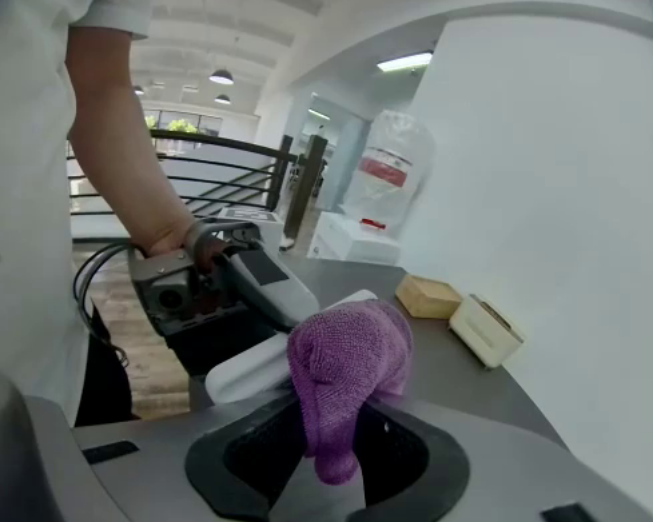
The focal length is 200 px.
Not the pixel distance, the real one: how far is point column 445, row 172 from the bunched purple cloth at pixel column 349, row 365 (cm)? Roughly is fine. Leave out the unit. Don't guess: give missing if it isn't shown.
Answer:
89
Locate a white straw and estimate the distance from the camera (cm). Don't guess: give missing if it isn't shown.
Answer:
missing
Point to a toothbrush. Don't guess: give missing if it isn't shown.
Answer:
missing
